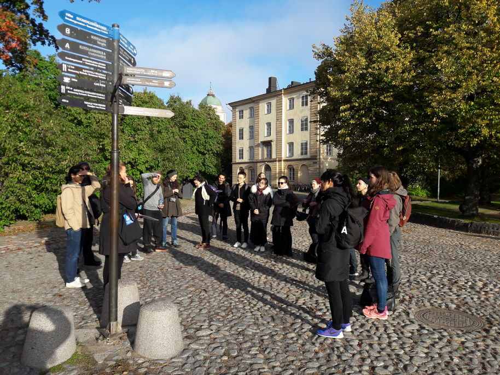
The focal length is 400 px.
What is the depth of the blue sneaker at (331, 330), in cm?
406.1
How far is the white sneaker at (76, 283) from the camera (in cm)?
584.0
